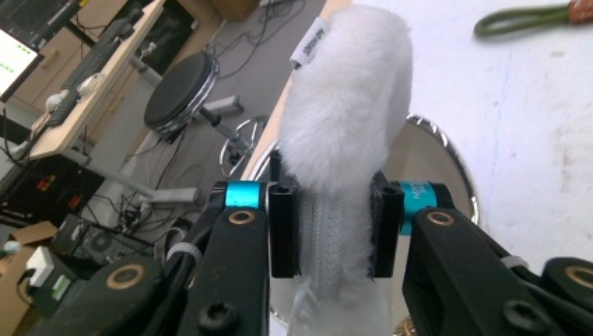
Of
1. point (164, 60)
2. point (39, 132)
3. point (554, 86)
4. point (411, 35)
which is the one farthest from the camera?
point (164, 60)

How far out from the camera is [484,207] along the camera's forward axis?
0.208 m

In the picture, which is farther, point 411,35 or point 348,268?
point 411,35

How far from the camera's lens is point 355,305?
0.090 metres

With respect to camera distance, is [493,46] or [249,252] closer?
[249,252]

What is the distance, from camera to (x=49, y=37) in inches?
52.31

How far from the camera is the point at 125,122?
158.1cm

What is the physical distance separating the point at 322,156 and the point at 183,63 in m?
1.123

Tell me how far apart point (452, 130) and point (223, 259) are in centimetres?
24.3

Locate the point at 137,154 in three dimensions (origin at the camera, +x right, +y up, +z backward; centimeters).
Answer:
(-116.0, 9.8, -220.6)

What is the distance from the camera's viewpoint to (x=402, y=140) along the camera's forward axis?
0.586 ft

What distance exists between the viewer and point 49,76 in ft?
6.430

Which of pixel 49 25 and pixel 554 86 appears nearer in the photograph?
pixel 554 86

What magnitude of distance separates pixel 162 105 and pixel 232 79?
1105 mm

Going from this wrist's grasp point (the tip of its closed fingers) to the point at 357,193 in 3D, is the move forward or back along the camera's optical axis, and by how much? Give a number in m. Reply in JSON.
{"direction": "back", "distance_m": 0.027}

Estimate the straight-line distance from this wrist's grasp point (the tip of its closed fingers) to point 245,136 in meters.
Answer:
1.493

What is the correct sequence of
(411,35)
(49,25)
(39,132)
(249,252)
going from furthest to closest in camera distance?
(49,25) > (39,132) > (411,35) > (249,252)

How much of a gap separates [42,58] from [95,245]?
2.663 feet

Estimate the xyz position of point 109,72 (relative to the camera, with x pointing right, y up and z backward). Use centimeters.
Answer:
(-69.3, 35.5, -111.6)

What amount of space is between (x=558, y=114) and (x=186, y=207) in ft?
5.002

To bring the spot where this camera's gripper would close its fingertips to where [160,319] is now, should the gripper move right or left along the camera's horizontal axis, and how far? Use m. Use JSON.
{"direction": "left", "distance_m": 0.034}

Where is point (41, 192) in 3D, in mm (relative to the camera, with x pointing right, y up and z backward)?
(-1728, -165, -2035)

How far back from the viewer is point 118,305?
5.2 cm

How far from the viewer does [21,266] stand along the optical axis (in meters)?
1.672

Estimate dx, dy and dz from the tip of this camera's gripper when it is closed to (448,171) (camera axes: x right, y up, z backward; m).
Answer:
(0.070, 0.006, -0.045)

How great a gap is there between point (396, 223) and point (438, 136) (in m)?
0.090

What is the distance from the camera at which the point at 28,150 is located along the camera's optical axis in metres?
1.177
